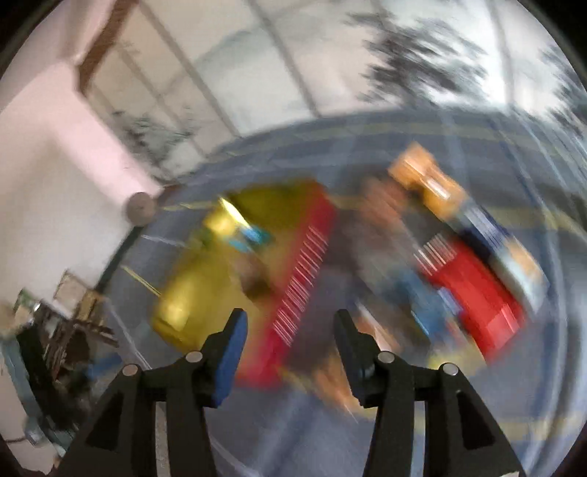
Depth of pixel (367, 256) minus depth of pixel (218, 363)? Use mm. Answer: ~124 mm.
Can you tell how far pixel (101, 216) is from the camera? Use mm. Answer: ~2153 mm.
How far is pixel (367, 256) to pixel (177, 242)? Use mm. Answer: ~391 mm.
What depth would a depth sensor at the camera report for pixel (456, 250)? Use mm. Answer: ~169 mm.
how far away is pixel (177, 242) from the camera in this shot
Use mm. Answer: ~435 mm.
